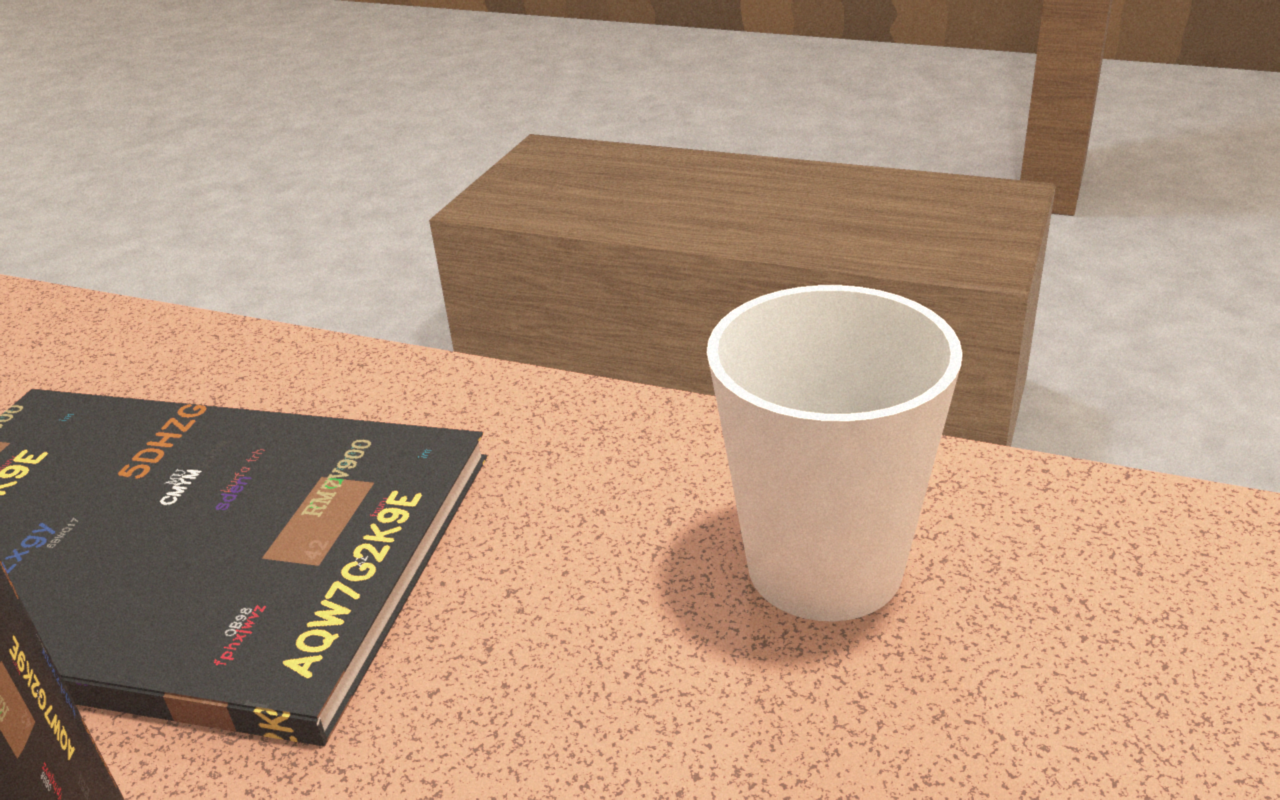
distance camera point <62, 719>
0.210 metres
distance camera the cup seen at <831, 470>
0.312 metres
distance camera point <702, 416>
0.450 metres
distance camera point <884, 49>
3.007 metres
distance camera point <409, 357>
0.500 metres
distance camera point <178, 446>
0.436 metres
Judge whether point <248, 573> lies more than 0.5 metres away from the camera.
no
